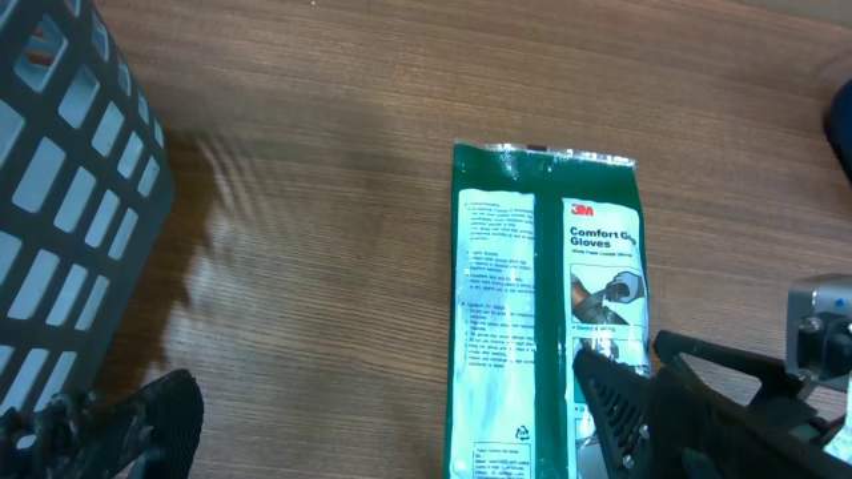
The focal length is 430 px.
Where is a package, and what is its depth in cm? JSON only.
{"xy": [549, 225], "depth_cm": 28.7}
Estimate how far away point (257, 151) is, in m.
0.300
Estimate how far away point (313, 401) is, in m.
0.251
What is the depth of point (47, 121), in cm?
15.2
